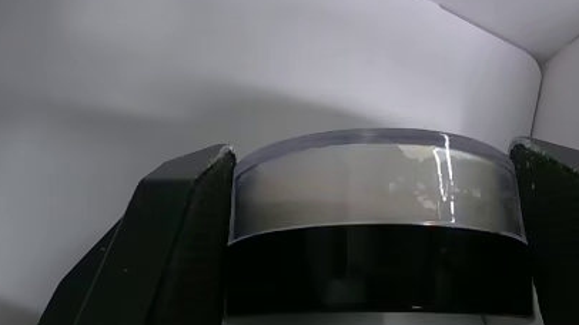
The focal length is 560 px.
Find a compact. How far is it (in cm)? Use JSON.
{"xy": [377, 224], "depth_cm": 7.4}
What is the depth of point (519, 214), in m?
0.09
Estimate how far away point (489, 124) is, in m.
0.15
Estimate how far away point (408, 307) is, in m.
0.07
